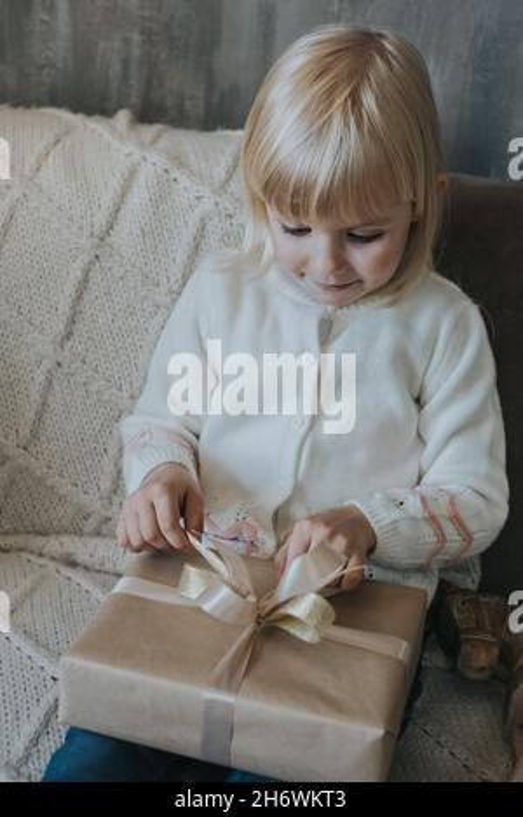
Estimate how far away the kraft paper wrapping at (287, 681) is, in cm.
86.4
